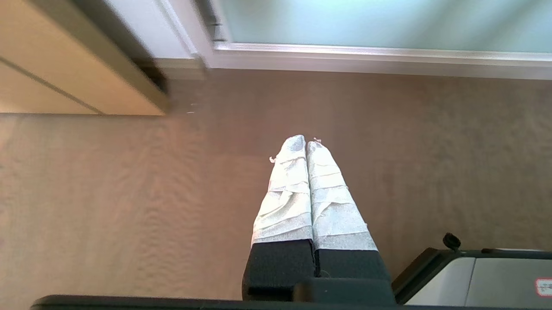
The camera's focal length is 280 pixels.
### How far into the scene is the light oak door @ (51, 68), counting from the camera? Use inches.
18.6 in

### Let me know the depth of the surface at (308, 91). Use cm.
71.5 cm

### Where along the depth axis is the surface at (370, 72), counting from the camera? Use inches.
28.4 in

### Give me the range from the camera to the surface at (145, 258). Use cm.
64.2 cm

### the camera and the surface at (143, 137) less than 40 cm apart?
no

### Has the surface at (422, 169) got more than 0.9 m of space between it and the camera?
no

